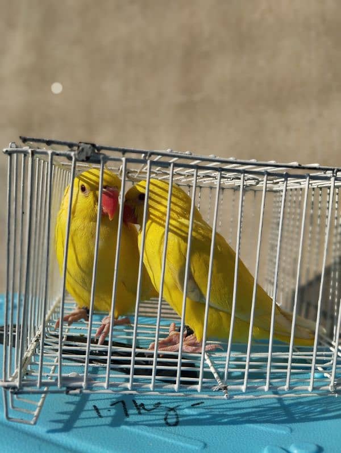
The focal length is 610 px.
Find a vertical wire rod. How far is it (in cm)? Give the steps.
Pixel: (47, 263)
Edges: (40, 386), (50, 154)
Span in the image = √((50 − 40)² + (386 − 154)²) = 232 px
Real span ≈ 16.5 cm
Distance = focal length × real span / span in the image = 610 × 16.5 / 232 = 43.4 cm
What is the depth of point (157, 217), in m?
0.54
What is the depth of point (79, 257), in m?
0.56
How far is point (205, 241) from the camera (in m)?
0.53
